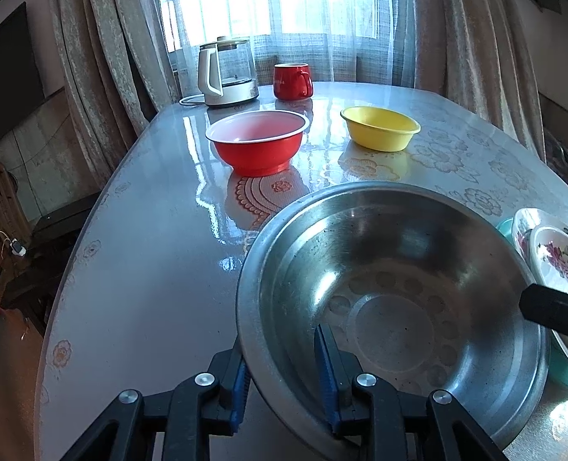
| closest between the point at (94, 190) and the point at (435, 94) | point at (435, 94) |
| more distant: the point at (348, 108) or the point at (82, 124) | point at (82, 124) |
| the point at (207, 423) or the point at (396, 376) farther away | point at (396, 376) |
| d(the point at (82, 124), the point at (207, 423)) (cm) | 122 |
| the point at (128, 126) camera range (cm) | 86 |
